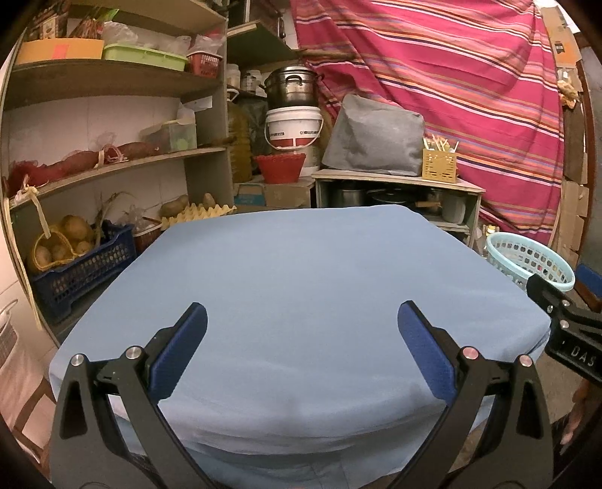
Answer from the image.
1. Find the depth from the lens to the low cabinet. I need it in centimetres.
98.3cm.
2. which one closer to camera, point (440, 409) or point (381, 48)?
Point (440, 409).
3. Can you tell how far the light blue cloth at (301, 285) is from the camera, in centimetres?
32.7cm.
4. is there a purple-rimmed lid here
No.
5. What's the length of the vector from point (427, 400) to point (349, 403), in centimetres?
7.0cm.
